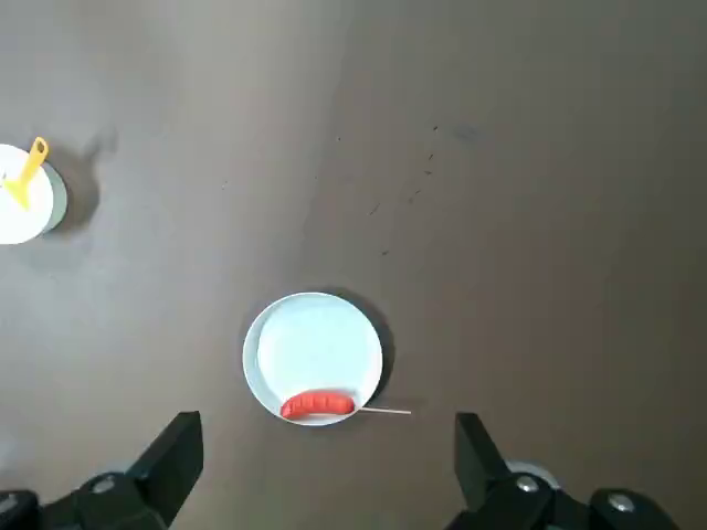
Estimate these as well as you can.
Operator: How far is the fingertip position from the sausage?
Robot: 42.7 cm
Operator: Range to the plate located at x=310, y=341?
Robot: 57.3 cm
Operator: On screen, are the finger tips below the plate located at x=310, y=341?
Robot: Yes
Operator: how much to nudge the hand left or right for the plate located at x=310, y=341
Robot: Left by 5.2 cm
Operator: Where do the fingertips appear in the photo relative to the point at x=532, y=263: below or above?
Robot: Below
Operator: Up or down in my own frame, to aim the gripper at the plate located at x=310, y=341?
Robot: Down
